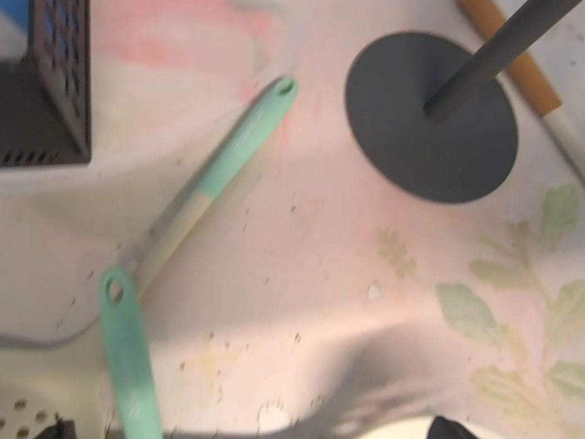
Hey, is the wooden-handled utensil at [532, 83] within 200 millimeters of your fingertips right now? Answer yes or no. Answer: no
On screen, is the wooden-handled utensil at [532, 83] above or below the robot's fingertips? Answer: above
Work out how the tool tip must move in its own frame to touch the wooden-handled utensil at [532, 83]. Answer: right 226 millimeters; up 43 millimeters; forward 250 millimeters
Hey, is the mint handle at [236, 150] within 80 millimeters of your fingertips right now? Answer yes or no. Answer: no
